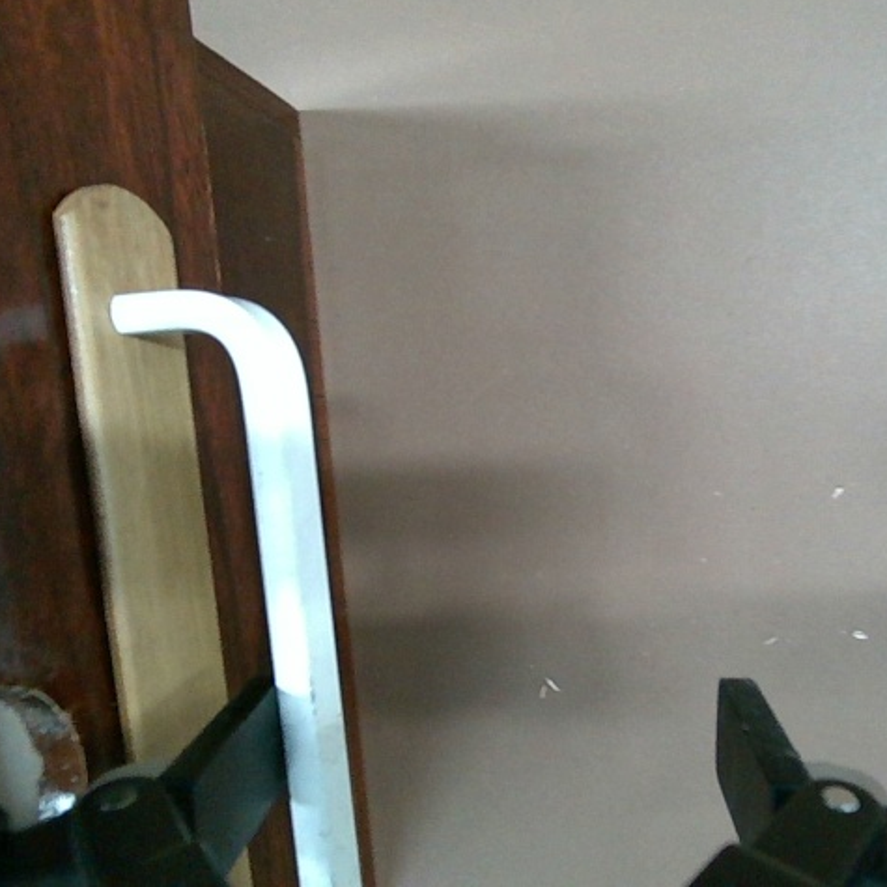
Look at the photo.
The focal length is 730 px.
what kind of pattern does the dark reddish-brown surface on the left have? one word Woodgrain
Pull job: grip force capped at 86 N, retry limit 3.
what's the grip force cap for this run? 86 N
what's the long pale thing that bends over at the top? It's a bar-style pull handle.
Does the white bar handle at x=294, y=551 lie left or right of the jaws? left
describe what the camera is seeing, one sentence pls A close view of a dark reddish-brown wooden door or panel with a pale bar handle, next to a plain greyish wall, with black gripper fingers at the bottom.
